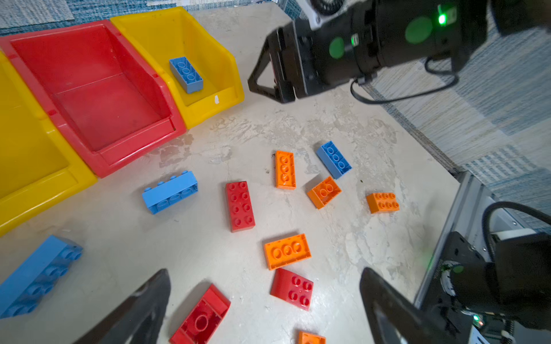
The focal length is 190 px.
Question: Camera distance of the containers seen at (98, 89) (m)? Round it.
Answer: about 0.30 m

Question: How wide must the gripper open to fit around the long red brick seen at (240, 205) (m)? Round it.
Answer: about 0.03 m

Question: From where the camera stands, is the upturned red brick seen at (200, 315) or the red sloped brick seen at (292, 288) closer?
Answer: the upturned red brick

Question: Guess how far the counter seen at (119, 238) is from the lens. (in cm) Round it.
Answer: about 23 cm

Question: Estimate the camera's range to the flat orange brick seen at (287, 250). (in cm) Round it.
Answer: about 27 cm

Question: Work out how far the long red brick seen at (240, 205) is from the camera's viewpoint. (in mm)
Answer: about 271 mm

